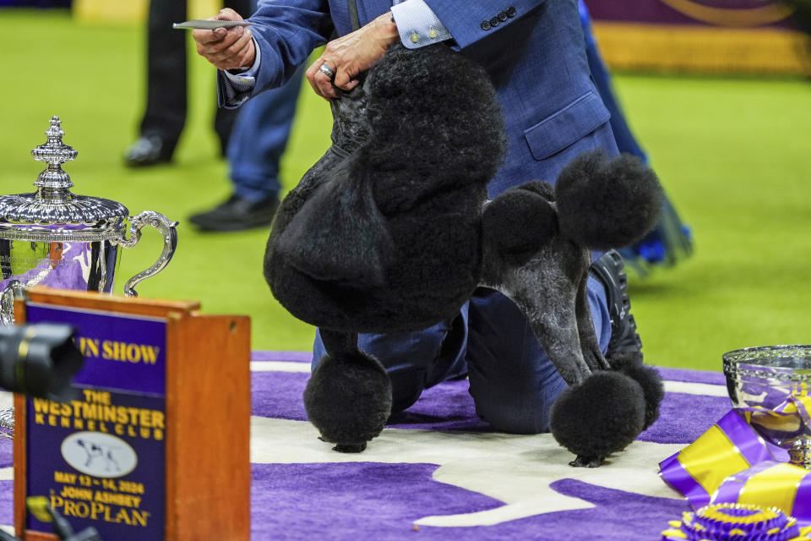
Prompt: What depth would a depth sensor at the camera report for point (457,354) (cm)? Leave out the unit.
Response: 347

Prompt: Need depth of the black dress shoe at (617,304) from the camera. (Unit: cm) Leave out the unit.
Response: 338

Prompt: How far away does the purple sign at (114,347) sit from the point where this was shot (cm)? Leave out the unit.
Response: 253

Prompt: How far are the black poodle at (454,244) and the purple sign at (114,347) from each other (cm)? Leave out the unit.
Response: 58

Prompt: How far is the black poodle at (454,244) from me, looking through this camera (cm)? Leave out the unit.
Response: 289

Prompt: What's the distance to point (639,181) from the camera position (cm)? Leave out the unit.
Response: 279

